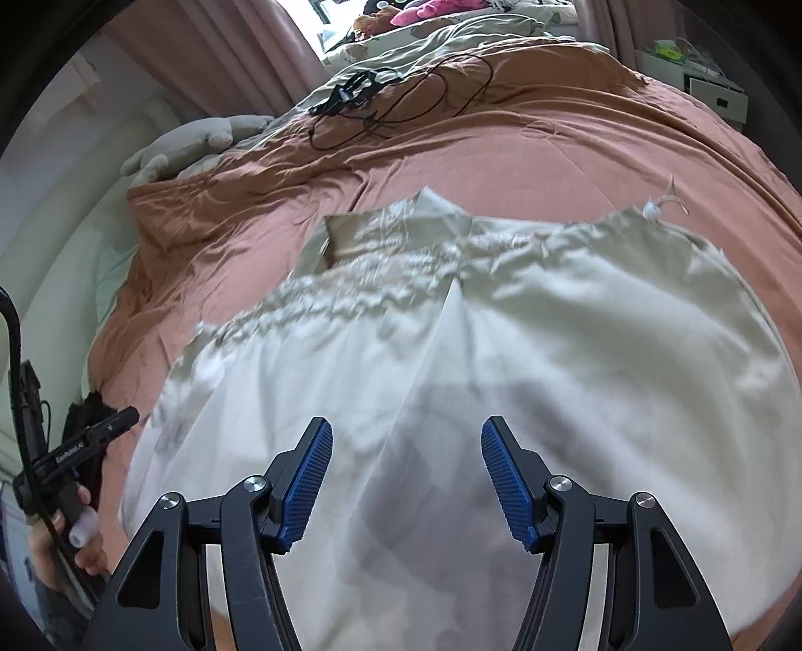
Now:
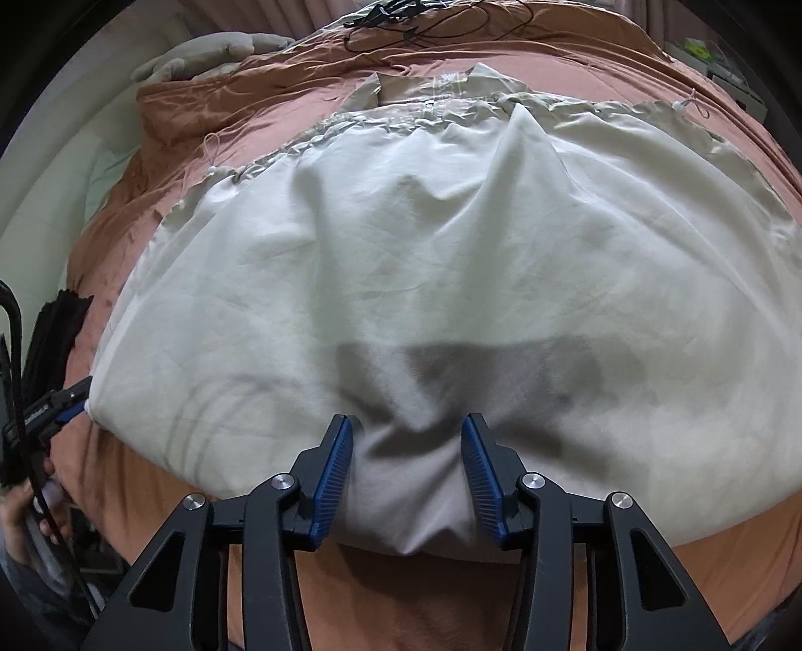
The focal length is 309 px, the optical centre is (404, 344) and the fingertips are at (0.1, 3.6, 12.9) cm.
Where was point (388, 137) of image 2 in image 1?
[331, 330]
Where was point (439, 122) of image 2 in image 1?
[379, 302]
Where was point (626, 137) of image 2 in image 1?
[573, 303]
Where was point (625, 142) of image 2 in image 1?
[571, 311]
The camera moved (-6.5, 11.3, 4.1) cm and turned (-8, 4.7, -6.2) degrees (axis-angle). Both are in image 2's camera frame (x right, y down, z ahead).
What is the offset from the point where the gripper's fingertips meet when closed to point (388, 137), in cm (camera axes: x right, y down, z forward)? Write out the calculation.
Match in image 1: (331, 330)
Lens distortion: too large to triangulate
Depth by eye: about 20.4 cm
Right of the camera: about -1.3 cm
Down from the camera: about -16.4 cm
From the fingertips = (right, down, depth) - fingertips = (-1.3, -16.4, 20.4) - (0.1, 3.6, 12.9) = (-1.4, -20.0, 7.5) cm
Is that point where the fingertips would close? no
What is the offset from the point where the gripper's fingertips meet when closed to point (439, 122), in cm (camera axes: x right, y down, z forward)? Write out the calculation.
Match in image 1: (379, 302)
Lens distortion: too large to triangulate
Depth by eye: about 20.3 cm
Right of the camera: about 2.9 cm
Down from the camera: about -18.1 cm
From the fingertips = (right, down, depth) - fingertips = (2.9, -18.1, 20.3) - (0.1, 3.6, 12.9) = (2.8, -21.7, 7.4) cm
Is that point where the fingertips would close? no
